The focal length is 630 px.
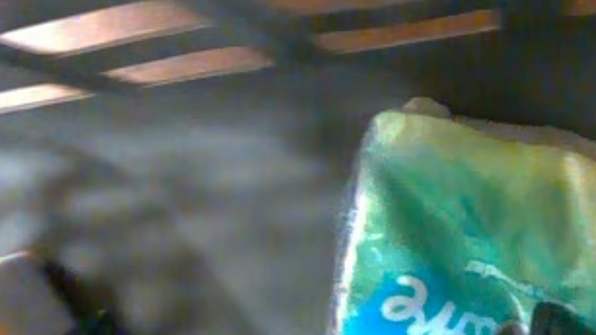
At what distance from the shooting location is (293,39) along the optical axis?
0.093 meters

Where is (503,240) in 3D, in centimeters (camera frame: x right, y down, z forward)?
(3.1, 1.1, 9.3)

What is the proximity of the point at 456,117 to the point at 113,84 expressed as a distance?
2.41 inches

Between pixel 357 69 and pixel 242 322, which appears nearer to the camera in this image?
pixel 357 69

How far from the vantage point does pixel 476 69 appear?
0.353 ft

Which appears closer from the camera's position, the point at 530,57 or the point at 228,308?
the point at 530,57

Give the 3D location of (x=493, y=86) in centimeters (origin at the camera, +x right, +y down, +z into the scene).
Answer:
(3.4, -1.4, 10.8)

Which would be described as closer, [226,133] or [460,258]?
[460,258]

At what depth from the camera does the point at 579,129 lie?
107mm

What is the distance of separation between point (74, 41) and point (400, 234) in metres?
0.054

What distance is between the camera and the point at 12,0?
69 mm

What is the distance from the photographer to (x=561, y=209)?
9.1 centimetres

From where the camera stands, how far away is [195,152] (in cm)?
13.0

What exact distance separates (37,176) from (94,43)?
0.066 meters

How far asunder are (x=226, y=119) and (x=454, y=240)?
5.1cm

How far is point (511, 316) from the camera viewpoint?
0.095m

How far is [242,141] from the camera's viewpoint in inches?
4.94

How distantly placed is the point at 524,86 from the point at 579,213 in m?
0.027

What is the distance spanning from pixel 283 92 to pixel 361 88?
0.015 metres

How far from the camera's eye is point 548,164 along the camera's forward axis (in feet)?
0.300

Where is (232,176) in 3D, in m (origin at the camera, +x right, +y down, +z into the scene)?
(-0.013, 0.002, 0.129)
